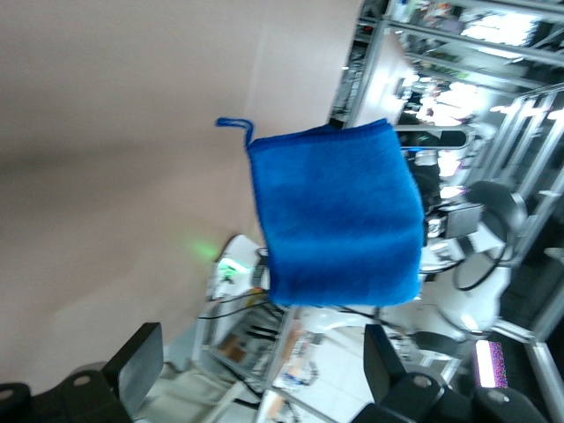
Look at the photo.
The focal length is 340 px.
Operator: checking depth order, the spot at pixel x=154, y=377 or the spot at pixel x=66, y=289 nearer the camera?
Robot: the spot at pixel x=154, y=377
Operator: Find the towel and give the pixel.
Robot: x=334, y=211
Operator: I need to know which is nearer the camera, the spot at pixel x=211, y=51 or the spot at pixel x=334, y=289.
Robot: the spot at pixel x=334, y=289
